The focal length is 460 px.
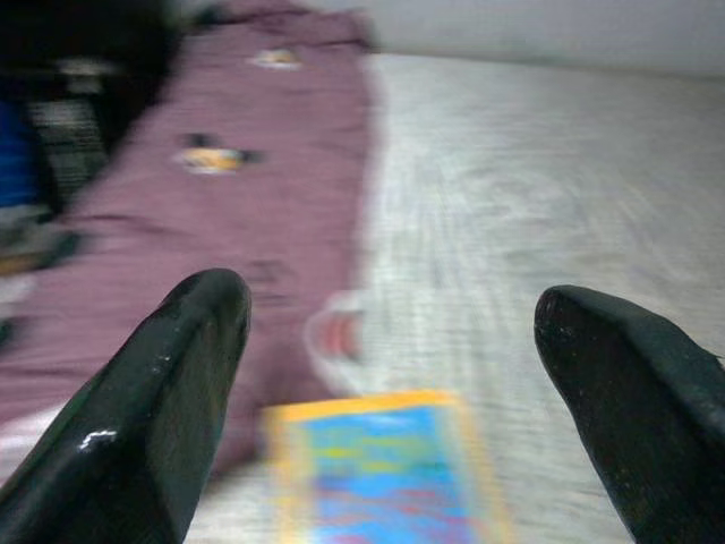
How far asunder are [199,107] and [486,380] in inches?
28.55

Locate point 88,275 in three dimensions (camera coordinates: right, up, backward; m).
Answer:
(-0.309, -0.005, -0.509)

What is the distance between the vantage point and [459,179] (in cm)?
77.6

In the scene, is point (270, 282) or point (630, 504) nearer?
point (630, 504)

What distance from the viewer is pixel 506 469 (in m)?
0.39

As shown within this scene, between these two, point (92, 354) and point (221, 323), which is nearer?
point (221, 323)

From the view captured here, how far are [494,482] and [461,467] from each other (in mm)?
31

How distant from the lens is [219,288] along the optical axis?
8.8cm

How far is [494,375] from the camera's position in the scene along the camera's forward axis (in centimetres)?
46.5

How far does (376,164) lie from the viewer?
78.9cm

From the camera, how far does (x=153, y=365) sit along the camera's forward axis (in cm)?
6.4

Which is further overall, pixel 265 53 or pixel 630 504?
pixel 265 53

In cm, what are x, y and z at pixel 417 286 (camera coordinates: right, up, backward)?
(6.0, -1.8, -56.0)

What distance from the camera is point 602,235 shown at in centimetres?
67.8

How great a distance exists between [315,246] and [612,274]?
15.34 inches

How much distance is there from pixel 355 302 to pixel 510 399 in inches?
7.07

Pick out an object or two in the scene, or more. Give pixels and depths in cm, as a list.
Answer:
- book (380, 469): 36.3 cm

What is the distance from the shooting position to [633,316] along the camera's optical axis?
0.07 metres
